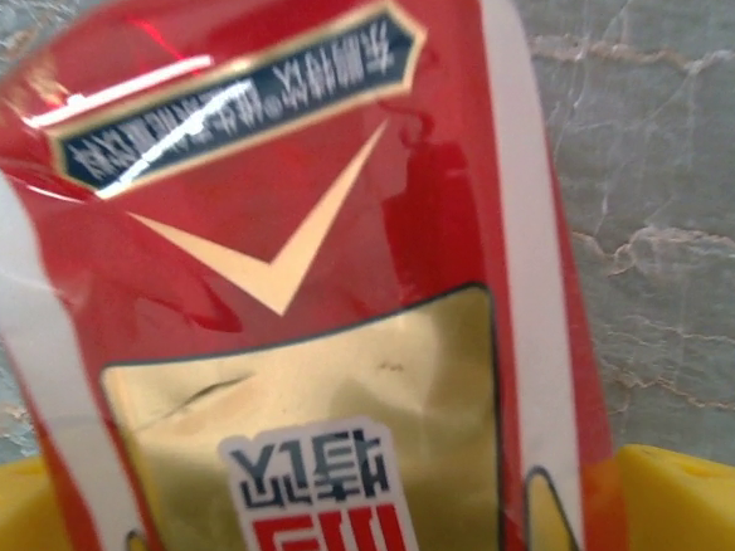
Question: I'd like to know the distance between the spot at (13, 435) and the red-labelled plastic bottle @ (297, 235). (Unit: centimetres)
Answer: Close to 10.9 centimeters.

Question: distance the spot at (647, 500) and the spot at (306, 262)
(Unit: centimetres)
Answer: Straight line: 7.3 centimeters.

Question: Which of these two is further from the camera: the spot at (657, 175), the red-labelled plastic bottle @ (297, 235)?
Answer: The spot at (657, 175) is the more distant one.

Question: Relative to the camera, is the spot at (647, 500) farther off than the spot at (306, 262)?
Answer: Yep

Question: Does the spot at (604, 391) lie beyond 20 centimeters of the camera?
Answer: Nope

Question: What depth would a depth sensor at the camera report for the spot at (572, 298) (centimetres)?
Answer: That's 10.4 centimeters.

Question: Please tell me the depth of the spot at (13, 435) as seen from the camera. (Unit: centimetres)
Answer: Somewhere near 11.3 centimeters.

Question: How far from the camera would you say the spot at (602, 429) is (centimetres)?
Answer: I'd say 10.4 centimeters.

